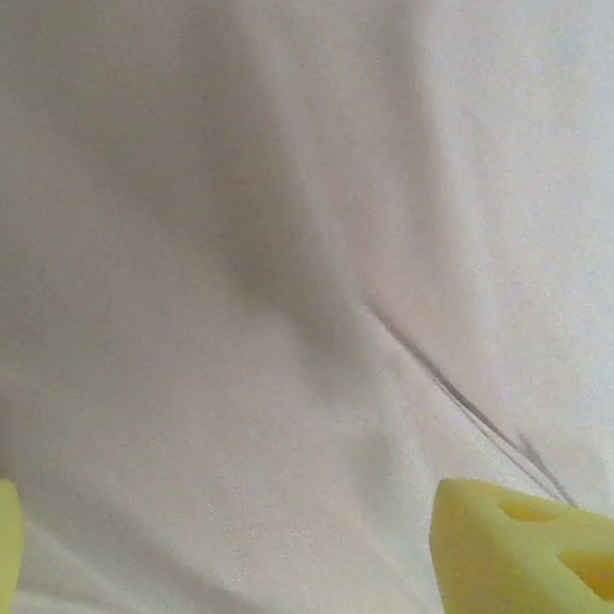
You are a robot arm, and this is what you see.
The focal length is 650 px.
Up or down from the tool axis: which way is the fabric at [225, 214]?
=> Up.
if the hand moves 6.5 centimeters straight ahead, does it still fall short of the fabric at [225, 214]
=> No.
